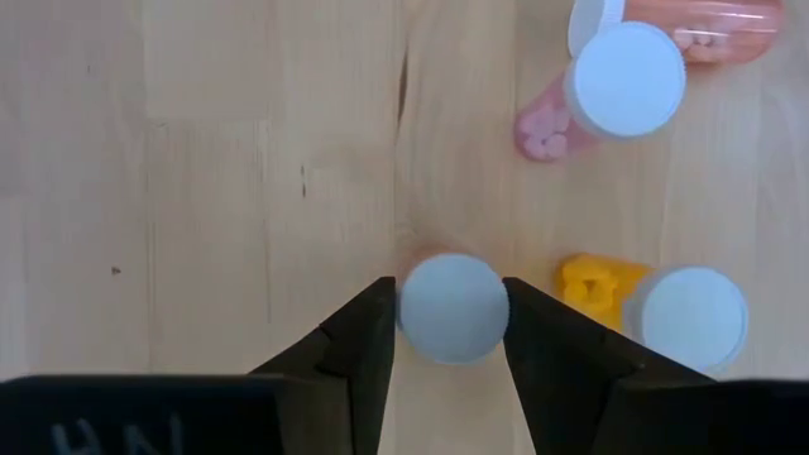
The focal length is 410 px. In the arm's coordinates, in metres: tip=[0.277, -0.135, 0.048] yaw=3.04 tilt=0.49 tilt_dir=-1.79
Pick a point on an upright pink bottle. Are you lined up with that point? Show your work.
Upright pink bottle: at (451, 307)
Where the gripper would land: (445, 303)
Gap right in the image ≈ 0.000 m
Gap up in the image ≈ -0.001 m
Image right, in the arm's axes = (cos(yaw), sin(yaw)) = (cos(3.04), sin(3.04)) = (-0.995, 0.101)
Image up, in the arm's axes = (-sin(yaw), cos(yaw)) = (-0.101, -0.995)
Move = gap right * image right + gap up * image up = 0.000 * (-0.995, 0.101) + (-0.001) * (-0.101, -0.995) = (0.000, 0.001) m
Target = tip + move = (0.277, -0.135) + (0.000, 0.001) = (0.277, -0.134) m
Length of the move = sqrt(0.000^2 + 0.001^2) = 0.001 m
Lined up (within 0.02 m)? 0.001 < 0.02, so yes
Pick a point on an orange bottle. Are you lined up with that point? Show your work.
Orange bottle: at (690, 320)
Where the gripper would land: (445, 303)
Gap right in the image ≈ 0.059 m
Gap up in the image ≈ -0.005 m
Image right, in the arm's axes = (cos(yaw), sin(yaw)) = (cos(3.04), sin(3.04)) = (-0.995, 0.101)
Image up, in the arm's axes = (-sin(yaw), cos(yaw)) = (-0.101, -0.995)
Move = gap right * image right + gap up * image up = 0.059 * (-0.995, 0.101) + (-0.005) * (-0.101, -0.995) = (-0.058, 0.011) m
Target = tip + move = (0.277, -0.135) + (-0.058, 0.011) = (0.219, -0.124) m
Length of the move = sqrt((-0.058)^2 + 0.011^2) = 0.059 m
Lined up (within 0.02 m)? 0.059 >= 0.02, so no
